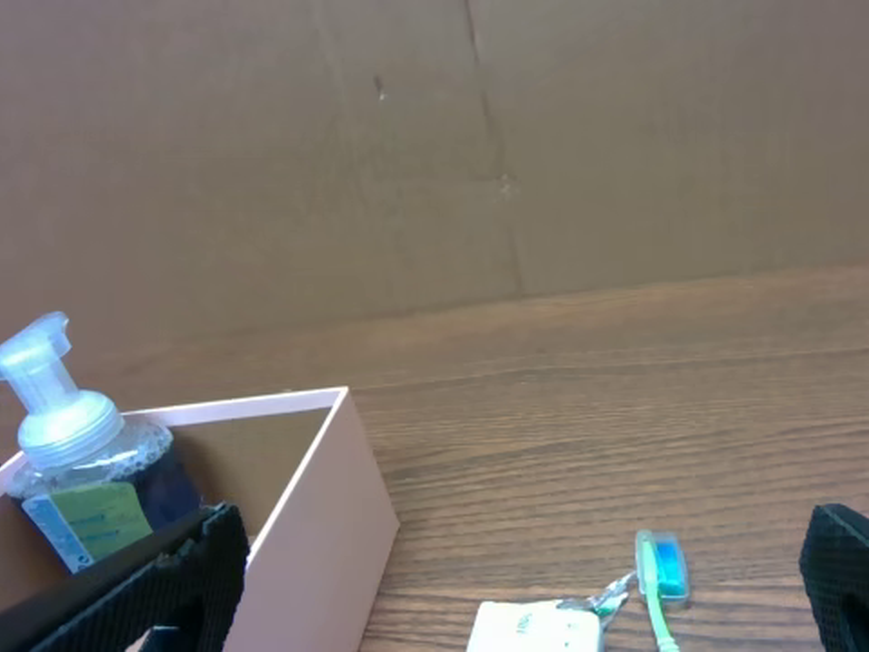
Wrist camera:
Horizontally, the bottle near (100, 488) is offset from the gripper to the left.
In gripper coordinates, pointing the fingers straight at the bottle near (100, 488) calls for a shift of 21.4 centimeters left and 12.9 centimeters down.
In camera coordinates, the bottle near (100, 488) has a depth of 29.8 centimeters.
